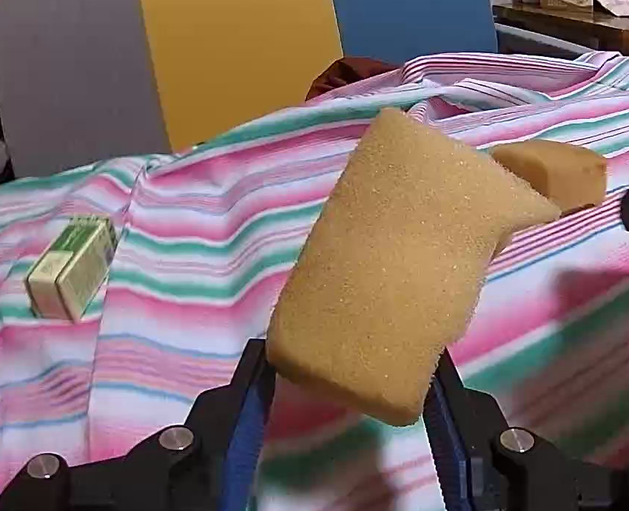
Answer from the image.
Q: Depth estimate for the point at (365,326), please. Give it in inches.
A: 3.5 in.
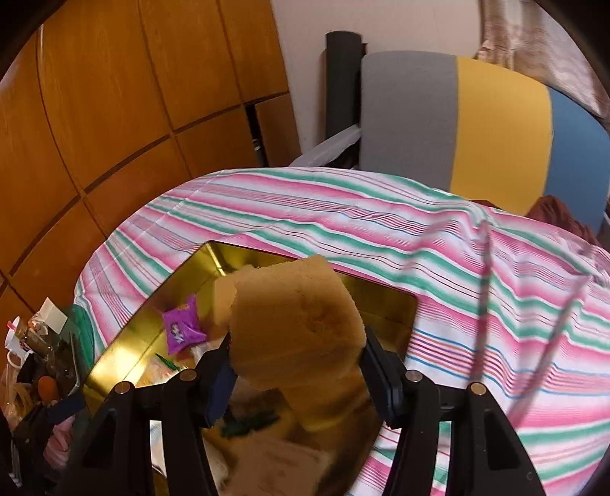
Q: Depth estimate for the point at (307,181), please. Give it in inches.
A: 17.7 in.
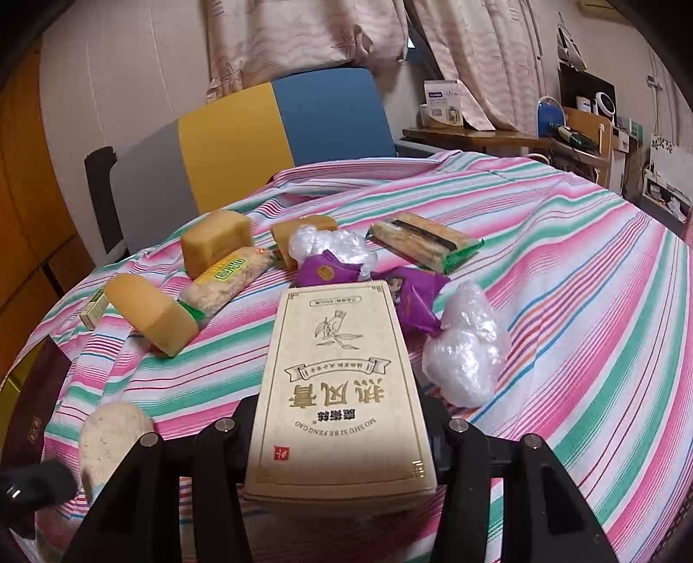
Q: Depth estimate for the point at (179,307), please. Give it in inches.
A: 6.5 in.
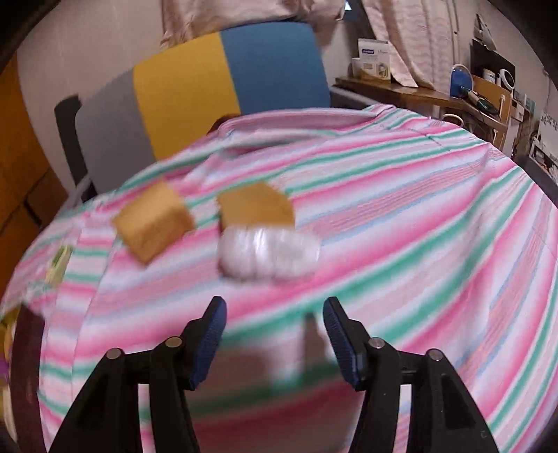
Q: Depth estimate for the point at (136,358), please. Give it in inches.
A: 2.4 in.
